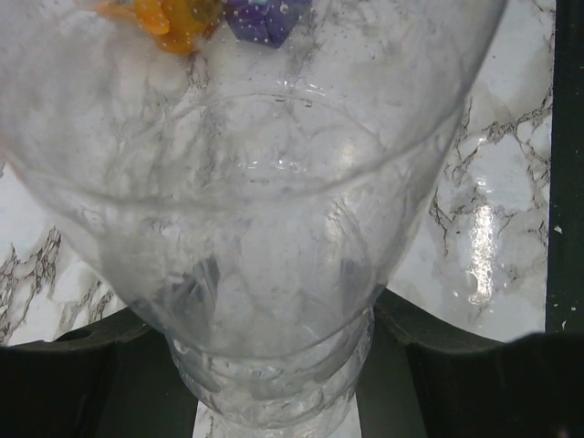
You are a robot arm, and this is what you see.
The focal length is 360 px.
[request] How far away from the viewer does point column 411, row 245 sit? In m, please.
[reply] approximately 0.244 m
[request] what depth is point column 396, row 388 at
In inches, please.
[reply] approximately 2.8 in
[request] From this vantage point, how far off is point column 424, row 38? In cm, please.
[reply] approximately 29.9 cm
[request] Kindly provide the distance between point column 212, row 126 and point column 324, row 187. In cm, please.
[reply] approximately 12.1 cm
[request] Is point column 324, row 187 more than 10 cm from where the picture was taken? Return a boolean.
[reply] true
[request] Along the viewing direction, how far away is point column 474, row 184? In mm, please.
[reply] approximately 249 mm
